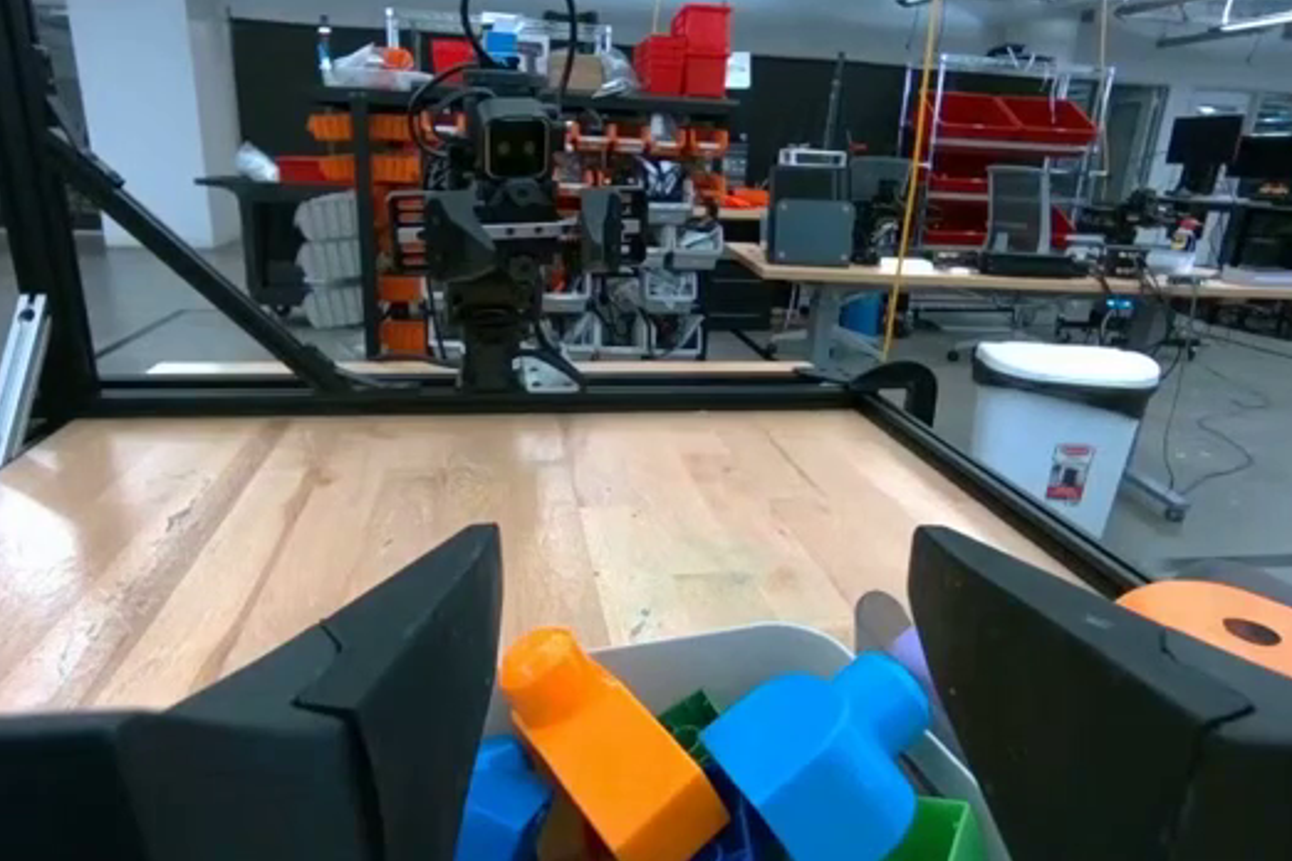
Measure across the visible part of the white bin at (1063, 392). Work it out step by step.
Real span ≈ 40.9 cm
Edge pixels: (977, 393), (1128, 448)
Span in pixels = √((1128 − 977)² + (448 − 393)²) = 161 px
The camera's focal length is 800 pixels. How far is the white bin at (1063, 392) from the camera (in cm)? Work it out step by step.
Distance = focal length × real span / span in pixels = 800 × 40.9 / 161 = 203.2 cm
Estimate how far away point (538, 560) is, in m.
0.481
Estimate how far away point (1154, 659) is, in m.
0.068
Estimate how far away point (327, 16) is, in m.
4.345
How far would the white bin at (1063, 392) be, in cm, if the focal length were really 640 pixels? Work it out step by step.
Distance = focal length × real span / span in pixels = 640 × 40.9 / 161 = 162.6 cm
